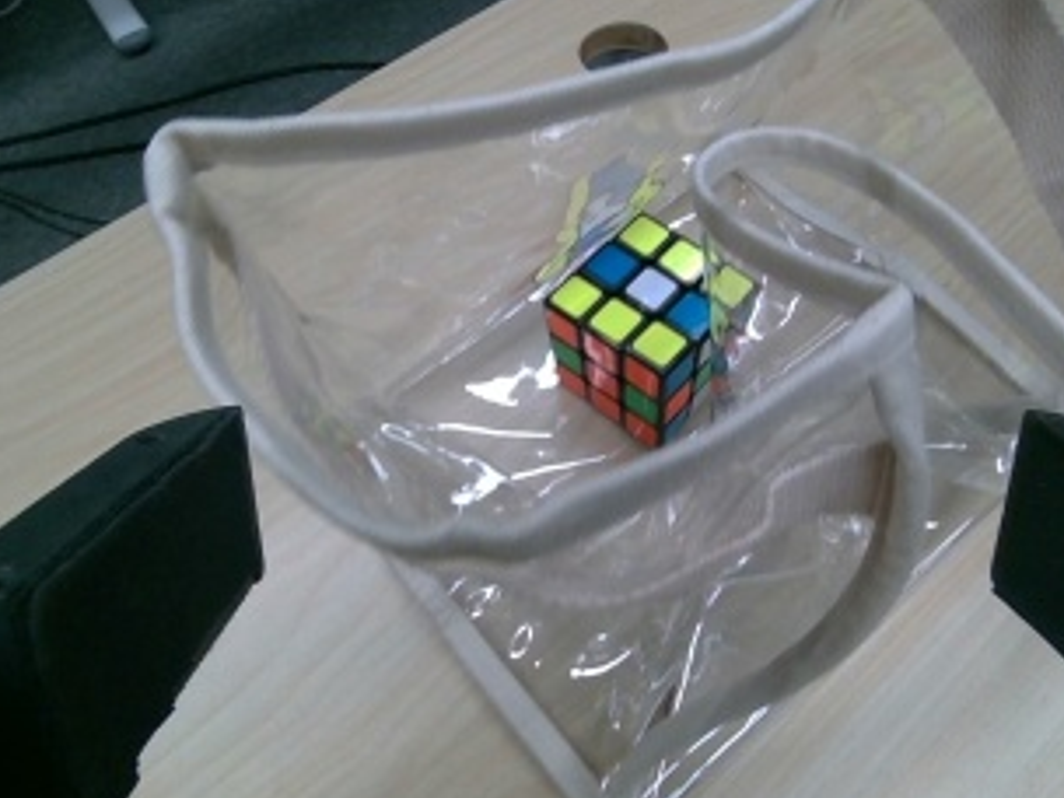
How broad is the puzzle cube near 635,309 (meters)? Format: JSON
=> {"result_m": 0.067}
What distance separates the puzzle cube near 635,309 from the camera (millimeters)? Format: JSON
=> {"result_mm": 283}
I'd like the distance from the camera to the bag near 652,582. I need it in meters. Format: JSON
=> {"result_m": 0.284}
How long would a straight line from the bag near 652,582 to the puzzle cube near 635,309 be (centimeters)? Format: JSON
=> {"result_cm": 10.2}
